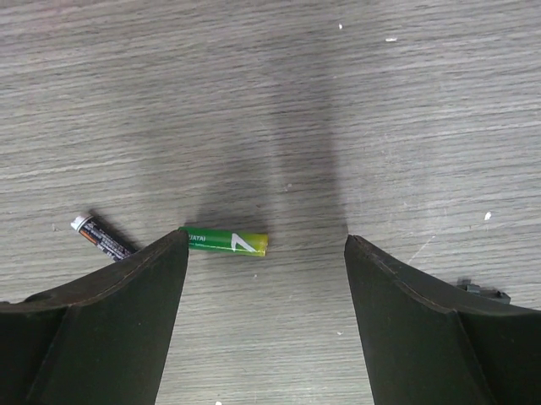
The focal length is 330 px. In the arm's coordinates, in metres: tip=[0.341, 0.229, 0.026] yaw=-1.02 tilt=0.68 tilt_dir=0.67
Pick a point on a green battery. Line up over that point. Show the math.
Green battery: pixel (247, 244)
Where the gripper would land: (266, 240)
Error right in the image ≈ -0.009 m
Error up in the image ≈ -0.003 m
Image right, in the arm's axes = (cos(yaw), sin(yaw)) = (cos(-1.02), sin(-1.02)) = (0.523, -0.852)
Image up, in the arm's axes = (-sin(yaw), cos(yaw)) = (0.852, 0.523)
Move = error right × image right + error up × image up = -0.009 × (0.523, -0.852) + (-0.003) × (0.852, 0.523) = (-0.007, 0.006) m
Target = tip + move = (0.341, 0.229) + (-0.007, 0.006) = (0.334, 0.235) m
Length of the move = √((-0.007)² + 0.006²) = 0.009 m
Already lined up (within 0.02 m)? 0.009 < 0.02, so yes
